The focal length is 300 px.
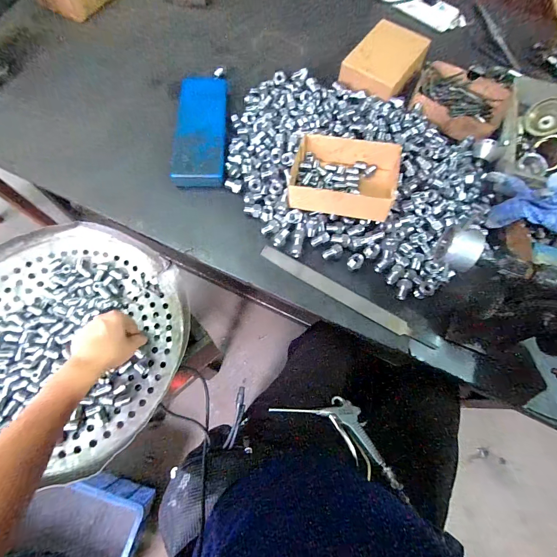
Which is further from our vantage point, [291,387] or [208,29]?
[208,29]

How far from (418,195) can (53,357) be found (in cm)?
63.6

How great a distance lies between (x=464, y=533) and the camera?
99.9 centimetres

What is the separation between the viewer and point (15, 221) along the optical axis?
118.2 cm

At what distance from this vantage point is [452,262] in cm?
32.6

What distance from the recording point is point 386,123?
1.889 ft

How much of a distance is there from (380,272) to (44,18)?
888 mm

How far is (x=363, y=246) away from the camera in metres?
0.491

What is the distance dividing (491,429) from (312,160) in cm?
100.5

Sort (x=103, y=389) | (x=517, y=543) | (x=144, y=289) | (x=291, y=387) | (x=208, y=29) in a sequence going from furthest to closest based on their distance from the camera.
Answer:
(x=517, y=543), (x=208, y=29), (x=291, y=387), (x=144, y=289), (x=103, y=389)

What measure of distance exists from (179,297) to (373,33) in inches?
25.63

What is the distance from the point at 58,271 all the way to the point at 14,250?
79mm

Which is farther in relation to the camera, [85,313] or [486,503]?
[486,503]

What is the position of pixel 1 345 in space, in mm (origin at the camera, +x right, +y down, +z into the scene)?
(-426, 103, 458)

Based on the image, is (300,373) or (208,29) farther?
(208,29)

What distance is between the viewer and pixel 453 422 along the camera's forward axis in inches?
20.98

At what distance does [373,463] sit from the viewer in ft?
1.649

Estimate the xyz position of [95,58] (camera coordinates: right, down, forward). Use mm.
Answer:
(-406, -486, 659)

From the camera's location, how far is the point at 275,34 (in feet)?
2.300

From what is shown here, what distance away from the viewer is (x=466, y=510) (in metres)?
1.006

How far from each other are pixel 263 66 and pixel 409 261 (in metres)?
0.554

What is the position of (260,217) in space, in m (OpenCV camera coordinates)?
(-0.031, -0.103, 0.505)

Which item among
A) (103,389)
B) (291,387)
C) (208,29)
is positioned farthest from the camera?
(208,29)
